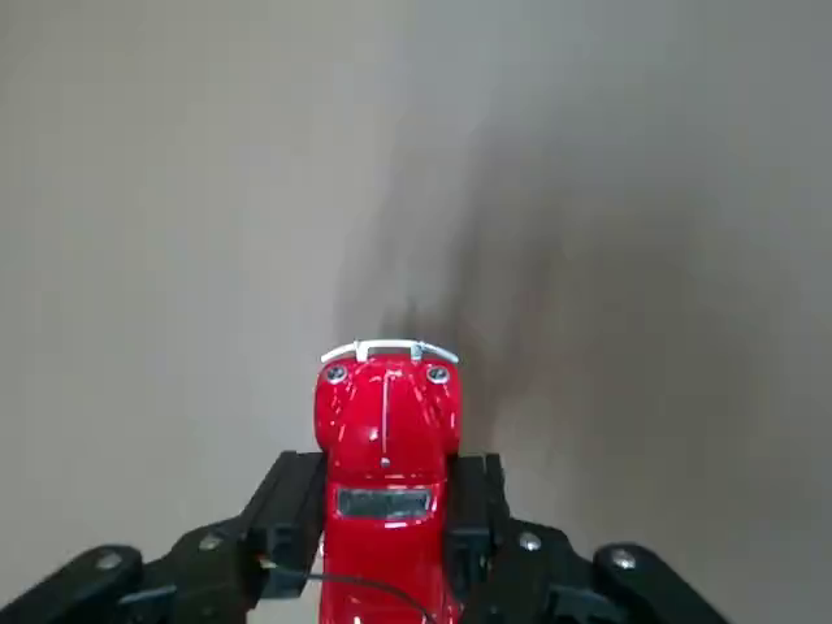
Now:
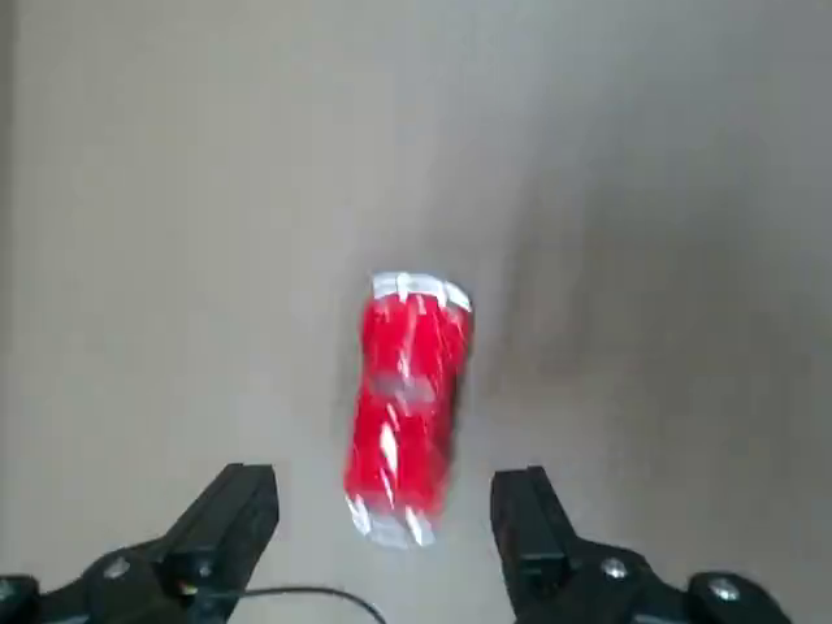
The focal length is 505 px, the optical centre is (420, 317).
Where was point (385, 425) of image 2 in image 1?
moved
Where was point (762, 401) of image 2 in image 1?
[795, 297]
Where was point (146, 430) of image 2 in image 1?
[130, 338]
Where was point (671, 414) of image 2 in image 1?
[703, 312]
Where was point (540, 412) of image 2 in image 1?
[568, 311]
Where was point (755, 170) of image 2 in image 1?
[797, 58]
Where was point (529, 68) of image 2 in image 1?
out of view
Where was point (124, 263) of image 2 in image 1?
[111, 149]
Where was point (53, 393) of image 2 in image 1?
[22, 297]
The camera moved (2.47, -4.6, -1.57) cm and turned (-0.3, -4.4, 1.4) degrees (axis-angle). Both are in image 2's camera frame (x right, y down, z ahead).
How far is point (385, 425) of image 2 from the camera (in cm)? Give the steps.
In image 1: it moved, so can't triangulate
Depth: about 20.0 cm
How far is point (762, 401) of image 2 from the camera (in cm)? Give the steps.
In image 1: (795, 297)
Lens distortion: small
With the camera's turn undone = (795, 297) rotated by (0.3, 4.4, -1.4) degrees = (858, 283)
Shift in y = 283 - 401 = -118 px
Pixels from centre = 283 - 317 = -34 px
Depth = (focal length * move down - pixels from centre * move ahead) / shift = (505 * (-4.6) - (-34) * (-1.57)) / (-118) = (-2323 - 53.38) / (-118) = -2376.38 / (-118) = 20.1 cm
